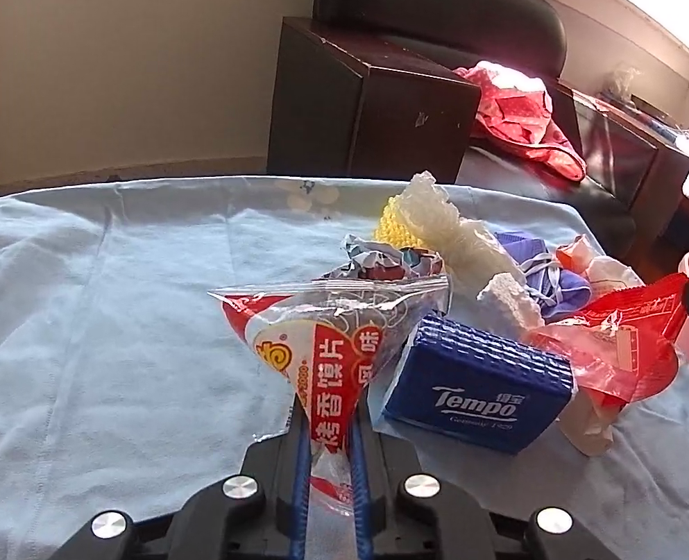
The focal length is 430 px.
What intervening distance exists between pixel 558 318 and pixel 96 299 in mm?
285

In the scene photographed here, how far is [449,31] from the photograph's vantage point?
968 millimetres

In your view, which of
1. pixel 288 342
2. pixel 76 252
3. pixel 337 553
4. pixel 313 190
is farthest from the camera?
pixel 313 190

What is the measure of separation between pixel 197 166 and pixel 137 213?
41.33 inches

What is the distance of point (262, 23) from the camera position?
100.0 centimetres

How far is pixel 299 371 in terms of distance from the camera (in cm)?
10.9

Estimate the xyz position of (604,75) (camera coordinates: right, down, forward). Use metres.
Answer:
(1.146, -0.914, 1.478)

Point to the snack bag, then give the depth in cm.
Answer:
[329,356], 10.9 cm

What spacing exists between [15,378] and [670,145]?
117.0 cm

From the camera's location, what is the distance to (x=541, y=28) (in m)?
1.030

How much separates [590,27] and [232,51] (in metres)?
1.365

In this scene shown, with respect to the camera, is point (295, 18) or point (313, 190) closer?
point (313, 190)

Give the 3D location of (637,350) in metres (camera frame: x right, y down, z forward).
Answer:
(0.128, 0.029, 0.153)

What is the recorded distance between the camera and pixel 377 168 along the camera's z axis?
1.956 ft

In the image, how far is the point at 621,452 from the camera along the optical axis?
0.192m

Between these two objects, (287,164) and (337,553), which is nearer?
(337,553)

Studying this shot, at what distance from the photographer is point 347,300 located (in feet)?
0.400

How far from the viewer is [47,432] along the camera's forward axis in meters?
0.148
